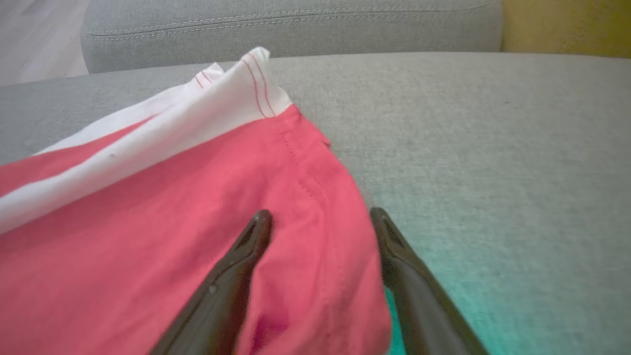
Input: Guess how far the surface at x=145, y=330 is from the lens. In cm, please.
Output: 8 cm.
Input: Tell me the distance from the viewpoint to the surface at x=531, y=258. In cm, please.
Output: 9 cm.
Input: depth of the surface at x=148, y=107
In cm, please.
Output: 14 cm.
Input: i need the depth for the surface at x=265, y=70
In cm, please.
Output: 13 cm.
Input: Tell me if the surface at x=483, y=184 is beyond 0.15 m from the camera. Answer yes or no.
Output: No.
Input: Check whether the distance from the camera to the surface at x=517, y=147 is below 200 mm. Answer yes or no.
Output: Yes.
